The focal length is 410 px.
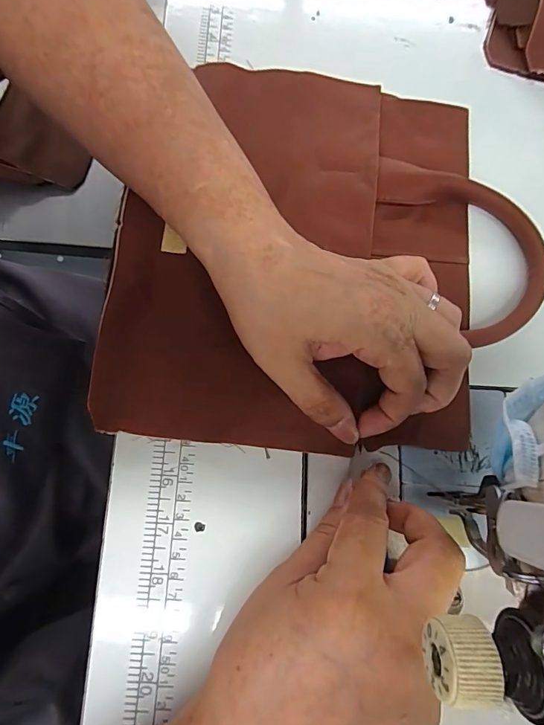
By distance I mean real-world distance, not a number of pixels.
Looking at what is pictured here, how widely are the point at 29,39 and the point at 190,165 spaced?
0.106 meters

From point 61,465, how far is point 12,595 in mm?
95

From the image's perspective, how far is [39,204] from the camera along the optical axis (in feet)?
1.858

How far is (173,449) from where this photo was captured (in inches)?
8.98

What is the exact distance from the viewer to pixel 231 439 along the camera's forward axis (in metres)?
0.223

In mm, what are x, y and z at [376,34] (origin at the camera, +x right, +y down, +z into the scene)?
(80, -248, 334)

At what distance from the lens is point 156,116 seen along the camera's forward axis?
0.202 m

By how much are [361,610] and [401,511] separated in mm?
67

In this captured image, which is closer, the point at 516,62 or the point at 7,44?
the point at 7,44

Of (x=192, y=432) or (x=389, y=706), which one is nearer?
(x=389, y=706)

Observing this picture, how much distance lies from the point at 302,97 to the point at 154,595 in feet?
1.056

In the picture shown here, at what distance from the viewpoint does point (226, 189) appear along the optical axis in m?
0.200

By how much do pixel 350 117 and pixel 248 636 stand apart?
0.309 metres

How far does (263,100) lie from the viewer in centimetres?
29.0

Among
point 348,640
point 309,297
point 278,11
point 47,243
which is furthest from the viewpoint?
point 47,243

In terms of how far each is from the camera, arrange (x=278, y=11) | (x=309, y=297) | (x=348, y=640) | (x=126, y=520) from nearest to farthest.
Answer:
(x=348, y=640)
(x=309, y=297)
(x=126, y=520)
(x=278, y=11)

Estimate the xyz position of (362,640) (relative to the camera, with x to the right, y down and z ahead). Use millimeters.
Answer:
(32, 100, 144)

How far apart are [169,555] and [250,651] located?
7.2 centimetres

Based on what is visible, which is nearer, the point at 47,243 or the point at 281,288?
the point at 281,288

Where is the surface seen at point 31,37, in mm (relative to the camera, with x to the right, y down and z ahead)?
(-118, -159, 211)

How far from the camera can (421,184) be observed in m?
0.273

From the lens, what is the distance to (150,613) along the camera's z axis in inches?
8.03

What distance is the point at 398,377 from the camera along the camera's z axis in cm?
20.4
